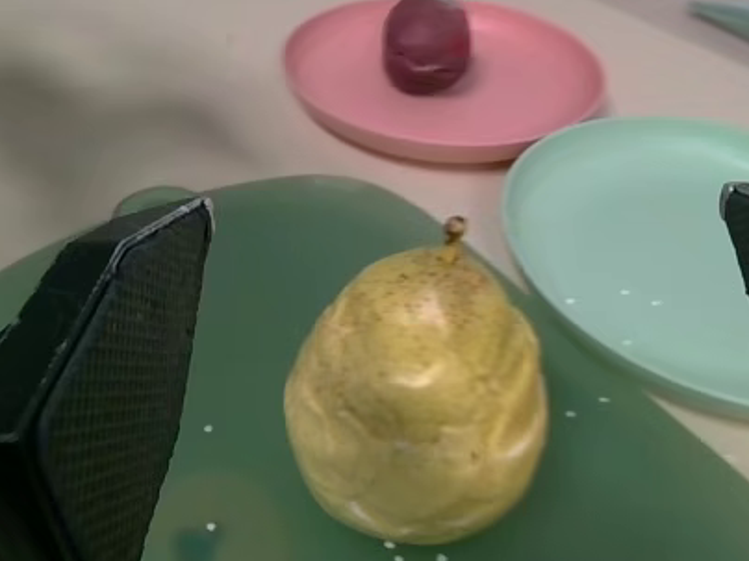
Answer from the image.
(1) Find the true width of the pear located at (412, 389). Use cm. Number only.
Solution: 7.3
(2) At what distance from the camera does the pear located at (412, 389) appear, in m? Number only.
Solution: 0.178
